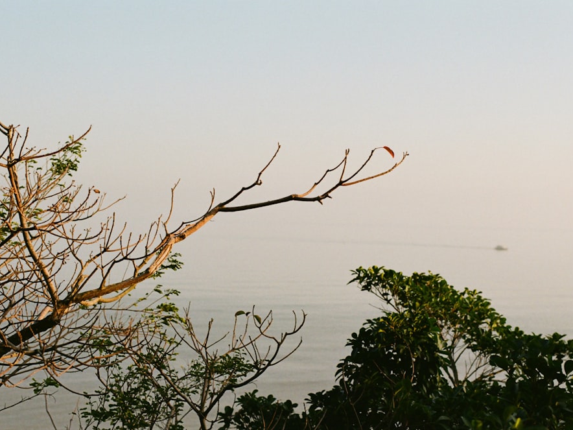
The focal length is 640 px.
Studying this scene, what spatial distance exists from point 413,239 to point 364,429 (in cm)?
7250

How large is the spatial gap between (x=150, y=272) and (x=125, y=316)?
43.1ft

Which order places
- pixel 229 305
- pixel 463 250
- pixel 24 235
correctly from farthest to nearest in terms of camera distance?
1. pixel 463 250
2. pixel 229 305
3. pixel 24 235

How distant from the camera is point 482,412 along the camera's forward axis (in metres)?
2.65

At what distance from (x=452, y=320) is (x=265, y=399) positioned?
8.22 feet

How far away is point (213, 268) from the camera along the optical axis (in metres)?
35.6

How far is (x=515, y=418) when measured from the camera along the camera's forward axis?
2.58 m

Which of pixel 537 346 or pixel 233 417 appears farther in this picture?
pixel 233 417

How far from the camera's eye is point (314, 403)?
3.88m

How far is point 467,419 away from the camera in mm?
2242

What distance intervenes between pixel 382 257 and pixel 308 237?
33.6m

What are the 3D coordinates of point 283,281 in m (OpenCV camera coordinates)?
(-0.14, 3.15, 30.32)

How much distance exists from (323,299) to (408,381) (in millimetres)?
22385

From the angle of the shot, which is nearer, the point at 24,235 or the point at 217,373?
the point at 24,235

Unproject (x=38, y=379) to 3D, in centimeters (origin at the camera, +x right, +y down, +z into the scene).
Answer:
(-514, 340, 1309)

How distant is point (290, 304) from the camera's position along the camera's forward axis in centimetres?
2346

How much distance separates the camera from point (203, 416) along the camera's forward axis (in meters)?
3.32

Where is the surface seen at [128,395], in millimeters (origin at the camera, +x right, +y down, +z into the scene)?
(-1450, 1656, 5796)

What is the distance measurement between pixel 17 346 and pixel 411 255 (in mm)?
46885

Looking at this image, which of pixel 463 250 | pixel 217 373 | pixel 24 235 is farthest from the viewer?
pixel 463 250

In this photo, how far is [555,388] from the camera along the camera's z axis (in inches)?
114

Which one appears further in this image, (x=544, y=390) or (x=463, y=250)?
(x=463, y=250)

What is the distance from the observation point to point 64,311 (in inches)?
91.0
